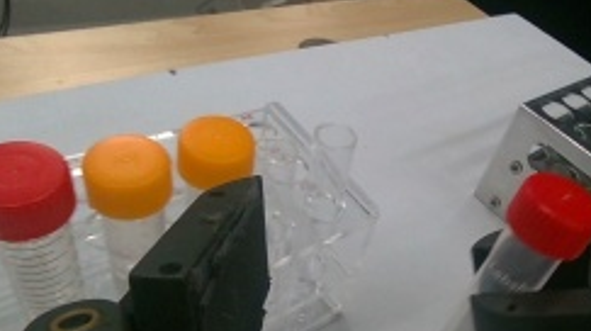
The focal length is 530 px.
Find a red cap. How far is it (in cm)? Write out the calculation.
Location: (13, 178)
Edge pixels: (6, 145), (29, 239)
Apparent size = √((29 - 6)² + (239 - 145)²) = 97 px
Real size ≈ 2.2 cm
Distance from the camera = focal length · real size / apparent size = 530 · 2.2 / 97 = 12.0 cm
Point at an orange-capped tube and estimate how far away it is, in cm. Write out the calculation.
Location: (217, 139)
Edge pixels: (178, 152), (254, 152)
Apparent size = 254 - 178 = 76 px
Real size ≈ 2.0 cm
Distance from the camera = focal length · real size / apparent size = 530 · 2.0 / 76 = 13.9 cm
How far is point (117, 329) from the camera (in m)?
0.065
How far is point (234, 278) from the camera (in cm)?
8.2
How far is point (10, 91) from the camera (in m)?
0.342
